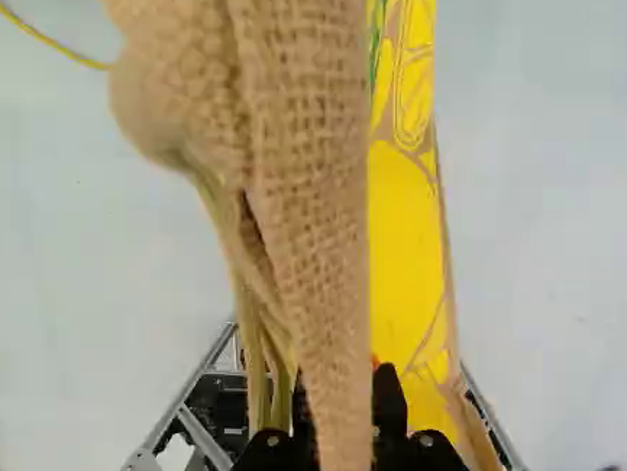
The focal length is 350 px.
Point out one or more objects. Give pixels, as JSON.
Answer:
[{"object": "handle", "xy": [304, 178]}, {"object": "bag", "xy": [407, 251]}]

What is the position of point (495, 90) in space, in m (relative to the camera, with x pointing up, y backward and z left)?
(0.315, -0.786, -0.402)

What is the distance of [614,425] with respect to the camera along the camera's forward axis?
93.2 cm

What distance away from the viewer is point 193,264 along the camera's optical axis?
0.933 m

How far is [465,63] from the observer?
30.82 inches

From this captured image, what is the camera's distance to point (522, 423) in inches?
37.48

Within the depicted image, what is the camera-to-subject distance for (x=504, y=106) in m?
0.790

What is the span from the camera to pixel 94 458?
1.092 metres

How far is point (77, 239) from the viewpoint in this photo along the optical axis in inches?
37.13

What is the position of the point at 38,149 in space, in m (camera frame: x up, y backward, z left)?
(0.190, -0.902, 0.634)

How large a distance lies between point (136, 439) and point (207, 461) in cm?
83.8

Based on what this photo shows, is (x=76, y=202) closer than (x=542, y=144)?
No

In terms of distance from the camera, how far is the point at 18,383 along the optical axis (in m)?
1.048

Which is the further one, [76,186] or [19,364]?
[19,364]

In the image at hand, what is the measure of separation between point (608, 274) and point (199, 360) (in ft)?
3.783

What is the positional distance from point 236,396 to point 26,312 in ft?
2.526

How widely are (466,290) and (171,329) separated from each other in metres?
0.818

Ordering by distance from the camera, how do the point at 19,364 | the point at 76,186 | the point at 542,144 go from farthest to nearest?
the point at 19,364, the point at 76,186, the point at 542,144
